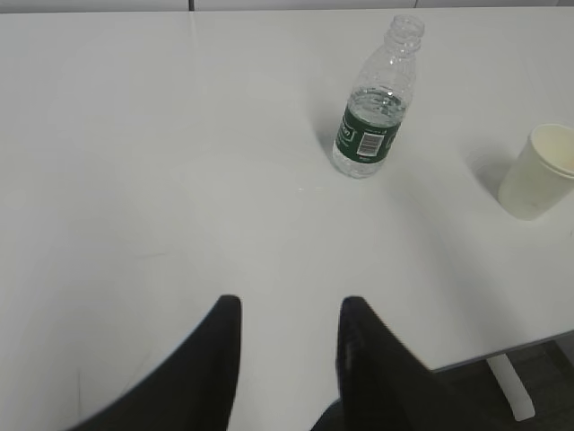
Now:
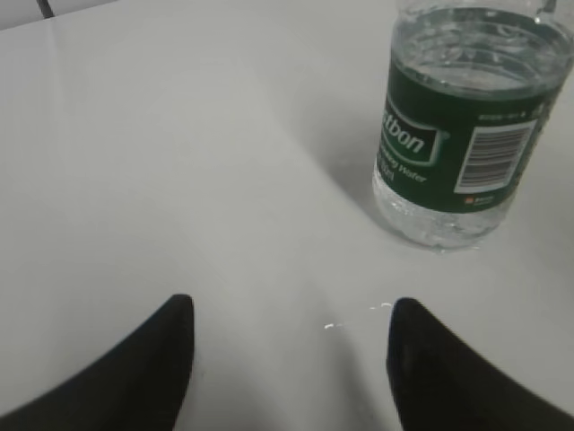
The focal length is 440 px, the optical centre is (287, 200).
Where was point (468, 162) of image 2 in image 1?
[361, 143]
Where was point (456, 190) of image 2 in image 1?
[357, 153]
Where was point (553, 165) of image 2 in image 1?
[413, 160]
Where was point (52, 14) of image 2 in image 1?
[194, 9]
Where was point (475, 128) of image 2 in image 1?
[364, 132]
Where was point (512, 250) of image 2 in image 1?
[378, 184]
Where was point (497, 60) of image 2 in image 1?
[374, 113]
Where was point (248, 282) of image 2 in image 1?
[276, 169]
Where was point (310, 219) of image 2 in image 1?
[306, 154]
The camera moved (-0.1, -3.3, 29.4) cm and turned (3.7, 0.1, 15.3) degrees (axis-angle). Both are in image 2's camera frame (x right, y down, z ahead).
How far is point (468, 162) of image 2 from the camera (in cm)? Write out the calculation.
Same point in image 1: (361, 143)
Lens distortion: small
Corrected for the turn = (361, 143) rotated by (-3.7, -0.1, -15.3) degrees = (346, 154)
Parallax in x = 346 - 468 = -122 px
Pixels from centre = 346 - 287 = 59 px
Depth = (focal length * move right - pixels from centre * move ahead) / parallax = (440 * (-0.1) - 59 * 29.4) / (-122) = (-44 - 1734.6) / (-122) = -1778.6 / (-122) = 14.6 cm
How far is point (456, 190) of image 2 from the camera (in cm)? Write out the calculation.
Same point in image 1: (357, 153)
Lens distortion: small
Corrected for the turn = (357, 153) rotated by (-3.7, -0.1, -15.3) degrees = (345, 165)
Parallax in x = 345 - 456 = -111 px
Pixels from centre = 345 - 287 = 58 px
Depth = (focal length * move right - pixels from centre * move ahead) / parallax = (440 * (-0.1) - 58 * 29.4) / (-111) = (-44 - 1705.2) / (-111) = -1749.2 / (-111) = 15.8 cm
